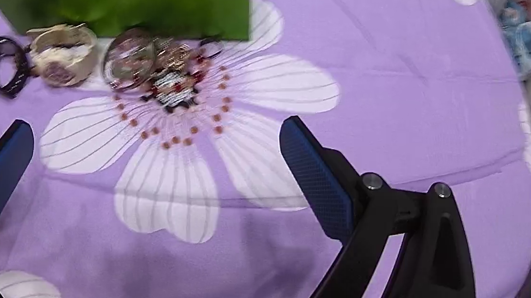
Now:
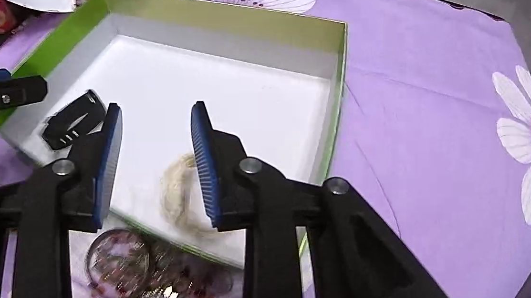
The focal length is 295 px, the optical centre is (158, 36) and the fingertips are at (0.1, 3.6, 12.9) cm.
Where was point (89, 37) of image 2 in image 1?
out of view
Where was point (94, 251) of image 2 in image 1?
[107, 62]
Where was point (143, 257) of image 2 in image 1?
[147, 44]
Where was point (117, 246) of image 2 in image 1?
[124, 53]
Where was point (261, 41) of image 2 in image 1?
out of view
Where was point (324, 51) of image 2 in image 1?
out of view
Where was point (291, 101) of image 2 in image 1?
out of view
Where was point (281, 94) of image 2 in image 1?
out of view
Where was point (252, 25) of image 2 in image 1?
out of view
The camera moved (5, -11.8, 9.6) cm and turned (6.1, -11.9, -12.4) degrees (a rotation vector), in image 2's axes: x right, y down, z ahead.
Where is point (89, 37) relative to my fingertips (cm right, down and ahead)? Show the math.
Match in image 1: out of view, so can't triangulate
Depth by eye ≈ 34.7 cm
Right of the camera ≈ -8.3 cm
Down from the camera ≈ 0.1 cm
From the fingertips = (right, down, depth) - fingertips = (-8.3, 0.1, 34.7) - (0.1, 3.6, 12.9) = (-8.4, -3.5, 21.8) cm
If I closed now, would that point be between the fingertips? no
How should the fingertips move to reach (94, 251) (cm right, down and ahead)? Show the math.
Match in image 1: (107, 62)
Lens distortion: too large to triangulate
Depth by eye ≈ 18.2 cm
Right of the camera ≈ -5.0 cm
Down from the camera ≈ 17.0 cm
From the fingertips = (right, down, depth) - fingertips = (-5.0, 17.0, 18.2) - (0.1, 3.6, 12.9) = (-5.1, 13.4, 5.3) cm
If I closed now, would that point be between the fingertips? no
